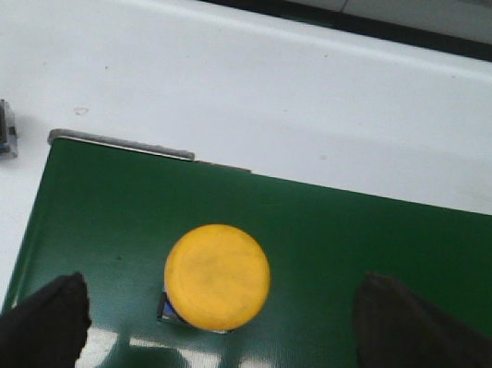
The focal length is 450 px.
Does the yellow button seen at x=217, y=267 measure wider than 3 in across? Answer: No.
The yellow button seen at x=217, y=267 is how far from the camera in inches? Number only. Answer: 6.1
